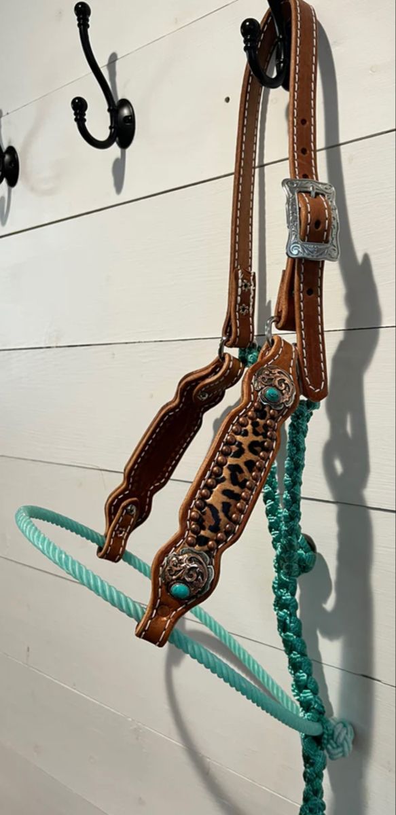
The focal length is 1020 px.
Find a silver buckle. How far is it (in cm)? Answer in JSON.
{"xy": [294, 220], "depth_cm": 67.4}
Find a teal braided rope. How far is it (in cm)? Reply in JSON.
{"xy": [286, 612], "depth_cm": 73.0}
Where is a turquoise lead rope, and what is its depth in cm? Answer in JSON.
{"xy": [286, 614], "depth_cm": 73.0}
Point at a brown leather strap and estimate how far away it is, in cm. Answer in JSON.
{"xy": [221, 493], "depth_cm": 65.1}
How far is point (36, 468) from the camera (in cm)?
102.6
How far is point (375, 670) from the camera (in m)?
0.737
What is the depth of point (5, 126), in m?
1.035
